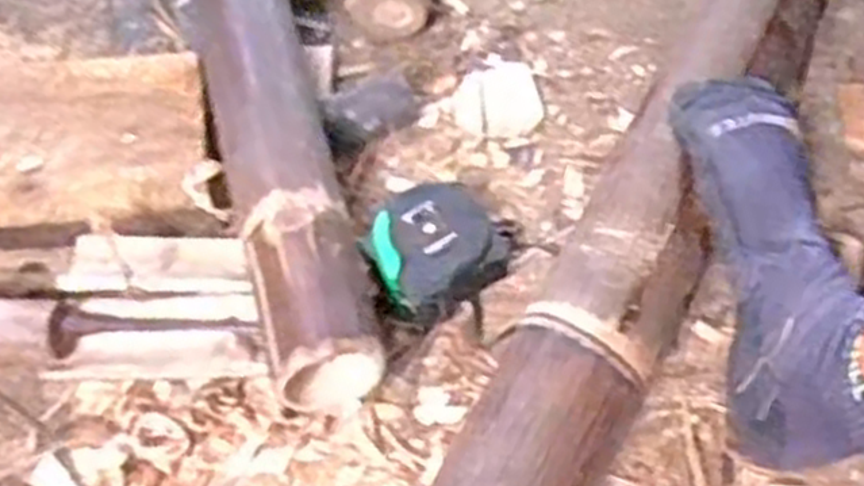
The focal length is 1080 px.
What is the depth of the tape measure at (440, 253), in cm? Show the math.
Edge pixels: (387, 298), (510, 227)
Actual size ≈ 9.0 cm
Apparent size = √((510 − 387)² + (298 − 227)²) = 142 px
Depth = focal length × actual size ÷ apparent size = 1080 × 9.0 ÷ 142 = 68.5 cm
